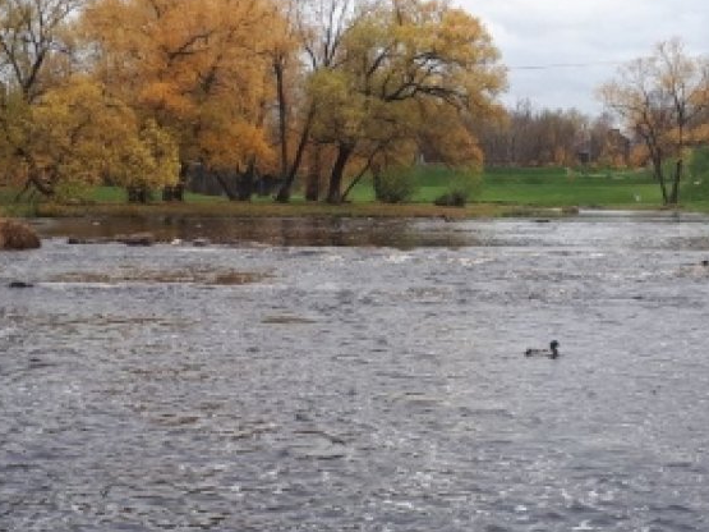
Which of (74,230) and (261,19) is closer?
(74,230)

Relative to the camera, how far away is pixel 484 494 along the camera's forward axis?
33.1 ft

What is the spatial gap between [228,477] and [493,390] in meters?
5.11

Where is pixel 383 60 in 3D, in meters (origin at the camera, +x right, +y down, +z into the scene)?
(2.03, -13.46, 76.48)

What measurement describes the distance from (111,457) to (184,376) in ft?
15.2

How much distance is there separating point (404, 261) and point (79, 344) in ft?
64.3

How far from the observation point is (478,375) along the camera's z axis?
16193mm

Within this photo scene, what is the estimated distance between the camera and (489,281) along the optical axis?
101 ft

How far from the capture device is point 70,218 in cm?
6208

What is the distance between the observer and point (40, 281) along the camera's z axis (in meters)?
29.4

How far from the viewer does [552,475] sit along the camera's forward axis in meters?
10.6

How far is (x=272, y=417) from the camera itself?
13.5 m

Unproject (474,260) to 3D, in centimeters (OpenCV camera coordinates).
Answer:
(410, -20, 3887)

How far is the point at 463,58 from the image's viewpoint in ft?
245

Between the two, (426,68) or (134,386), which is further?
(426,68)

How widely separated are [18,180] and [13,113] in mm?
6364

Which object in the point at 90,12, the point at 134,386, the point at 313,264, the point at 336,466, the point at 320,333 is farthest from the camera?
the point at 90,12

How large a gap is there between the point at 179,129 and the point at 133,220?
9625 millimetres

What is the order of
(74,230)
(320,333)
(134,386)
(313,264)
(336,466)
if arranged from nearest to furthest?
(336,466) → (134,386) → (320,333) → (313,264) → (74,230)

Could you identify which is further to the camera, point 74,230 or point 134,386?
point 74,230

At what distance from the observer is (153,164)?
201 ft

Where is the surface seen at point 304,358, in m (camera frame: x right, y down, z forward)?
(-0.75, 1.44, 17.90)

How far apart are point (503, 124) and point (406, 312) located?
2128 inches
